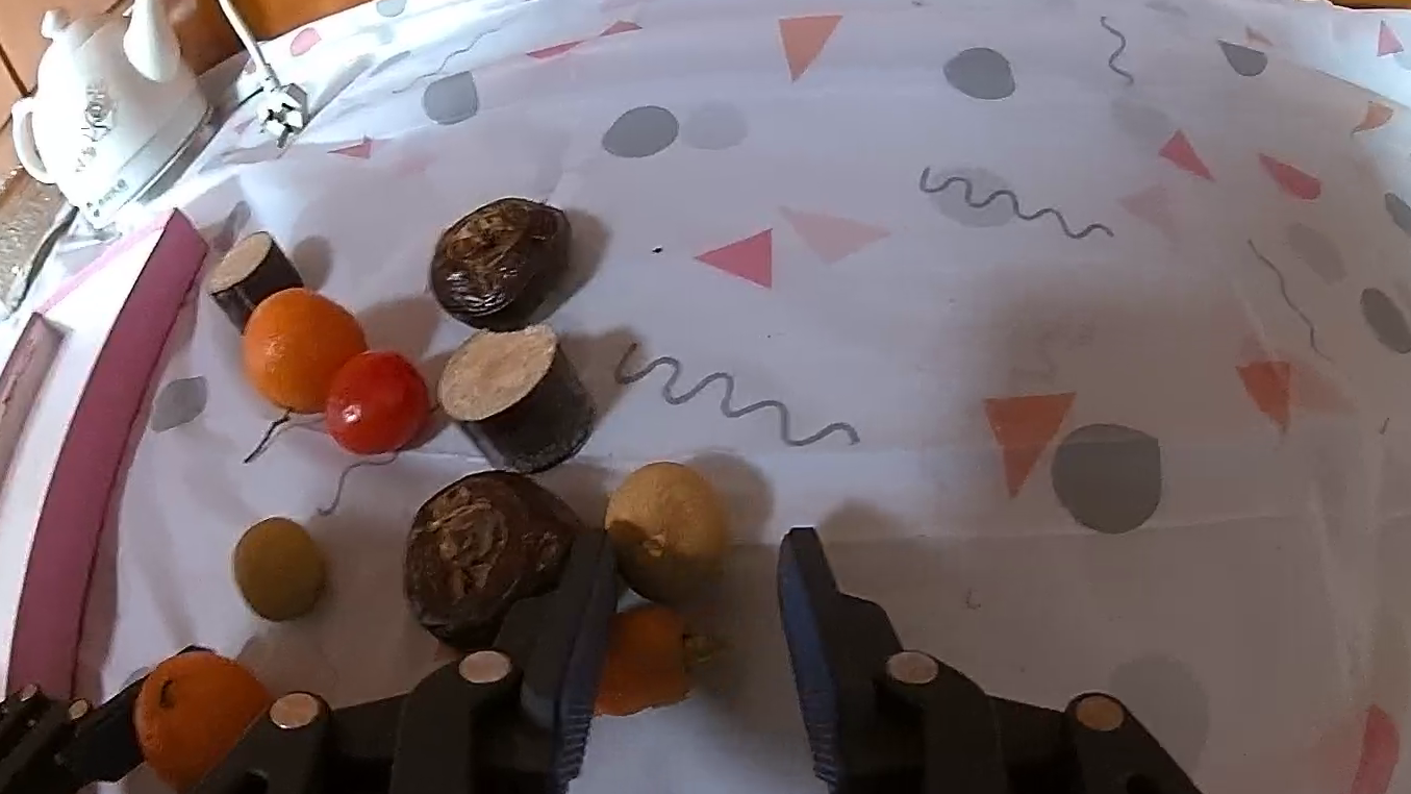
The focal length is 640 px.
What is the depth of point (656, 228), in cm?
20.6
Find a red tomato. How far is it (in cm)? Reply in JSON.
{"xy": [377, 396], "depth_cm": 15.7}
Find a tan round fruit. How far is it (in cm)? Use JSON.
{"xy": [666, 523], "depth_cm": 11.8}
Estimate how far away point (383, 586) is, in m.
0.142
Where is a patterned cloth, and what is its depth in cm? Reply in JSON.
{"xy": [1117, 298], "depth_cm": 16.0}
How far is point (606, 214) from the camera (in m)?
0.215
